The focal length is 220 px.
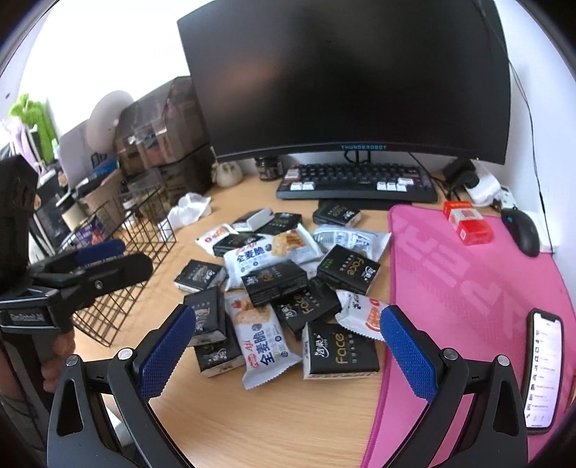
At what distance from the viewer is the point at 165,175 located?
46.6 centimetres

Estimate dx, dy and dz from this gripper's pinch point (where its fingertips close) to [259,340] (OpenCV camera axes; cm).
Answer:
(-2.6, 5.4, 6.1)

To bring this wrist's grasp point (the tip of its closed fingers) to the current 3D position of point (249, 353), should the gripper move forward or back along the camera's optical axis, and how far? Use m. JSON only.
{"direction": "forward", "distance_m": 0.050}

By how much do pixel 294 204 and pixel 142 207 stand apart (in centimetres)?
34.9

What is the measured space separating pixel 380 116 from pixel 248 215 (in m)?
0.269

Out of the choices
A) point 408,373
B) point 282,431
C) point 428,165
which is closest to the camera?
point 408,373

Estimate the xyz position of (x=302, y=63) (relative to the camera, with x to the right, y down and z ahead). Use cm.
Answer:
(2.4, -26.0, 24.6)

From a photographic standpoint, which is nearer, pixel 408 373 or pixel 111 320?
pixel 408 373

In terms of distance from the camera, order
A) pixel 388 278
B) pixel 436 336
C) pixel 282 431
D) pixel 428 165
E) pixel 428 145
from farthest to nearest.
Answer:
1. pixel 428 165
2. pixel 428 145
3. pixel 388 278
4. pixel 436 336
5. pixel 282 431

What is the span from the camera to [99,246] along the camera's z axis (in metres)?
0.162

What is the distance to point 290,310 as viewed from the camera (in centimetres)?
21.6

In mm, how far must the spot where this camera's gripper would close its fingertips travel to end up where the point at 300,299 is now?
99

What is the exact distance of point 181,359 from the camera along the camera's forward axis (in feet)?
0.675

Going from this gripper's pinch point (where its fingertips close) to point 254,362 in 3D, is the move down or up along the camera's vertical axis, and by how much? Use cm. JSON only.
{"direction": "down", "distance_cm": 6.8}

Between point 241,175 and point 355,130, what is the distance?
34.0 centimetres

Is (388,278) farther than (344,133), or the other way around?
(344,133)

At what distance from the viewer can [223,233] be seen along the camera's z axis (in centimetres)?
37.1

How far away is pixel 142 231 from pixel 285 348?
0.468 m

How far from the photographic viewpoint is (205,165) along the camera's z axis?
1.768ft

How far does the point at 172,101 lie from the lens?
382mm

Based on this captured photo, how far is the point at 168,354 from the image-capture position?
0.075m

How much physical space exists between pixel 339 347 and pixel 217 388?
126 millimetres

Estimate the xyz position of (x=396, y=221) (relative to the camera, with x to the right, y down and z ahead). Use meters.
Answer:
(0.171, -0.033, 0.314)

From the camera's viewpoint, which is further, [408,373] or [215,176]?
[215,176]

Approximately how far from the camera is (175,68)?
0.403 meters

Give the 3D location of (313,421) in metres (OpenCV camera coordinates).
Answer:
(0.023, 0.151, 0.142)

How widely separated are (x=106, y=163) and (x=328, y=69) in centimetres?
69.7
